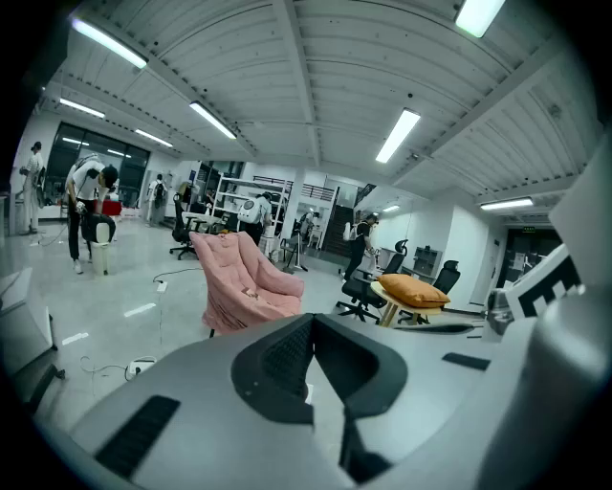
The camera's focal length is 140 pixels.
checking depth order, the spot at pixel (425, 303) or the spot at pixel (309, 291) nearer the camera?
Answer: The spot at pixel (425, 303).
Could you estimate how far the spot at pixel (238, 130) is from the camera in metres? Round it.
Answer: Around 2.6 metres.
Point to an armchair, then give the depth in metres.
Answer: (240, 278), 1.0 metres
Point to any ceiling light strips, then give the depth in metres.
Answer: (399, 135), 1.4 metres
